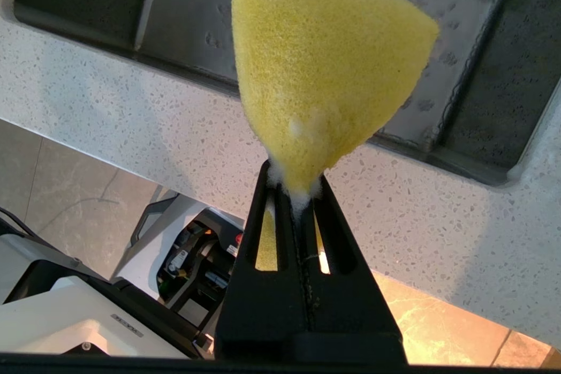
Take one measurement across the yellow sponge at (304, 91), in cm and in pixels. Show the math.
Actual size ≈ 4.9 cm
Opposite edges: (240, 91), (410, 91)
Size in the image = 410 - 240 = 170 px
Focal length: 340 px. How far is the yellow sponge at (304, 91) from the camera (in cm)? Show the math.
Distance = focal length × actual size / size in the image = 340 × 4.9 / 170 = 9.8 cm
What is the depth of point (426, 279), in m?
0.289
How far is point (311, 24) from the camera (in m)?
0.091
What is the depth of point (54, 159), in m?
1.476
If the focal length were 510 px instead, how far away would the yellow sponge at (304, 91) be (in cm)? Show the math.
Distance = focal length × actual size / size in the image = 510 × 4.9 / 170 = 14.7 cm
